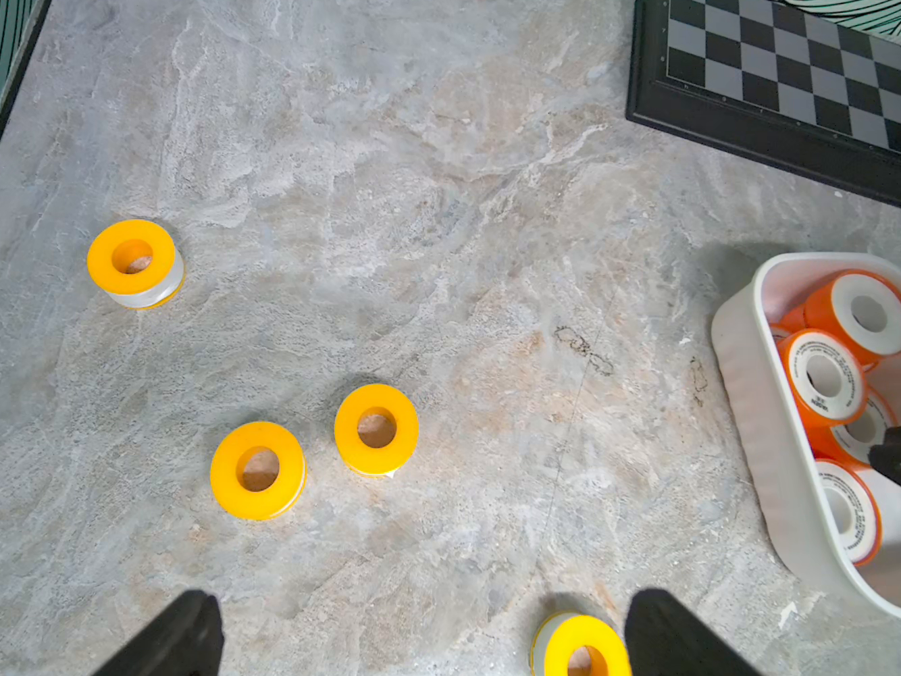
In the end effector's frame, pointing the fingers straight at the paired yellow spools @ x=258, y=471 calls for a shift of 11.7 centimeters to the left and 13.0 centimeters down.
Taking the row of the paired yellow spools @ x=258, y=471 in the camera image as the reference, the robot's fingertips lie below it.
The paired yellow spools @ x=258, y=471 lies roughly 25.6 centimeters from the fingertips.
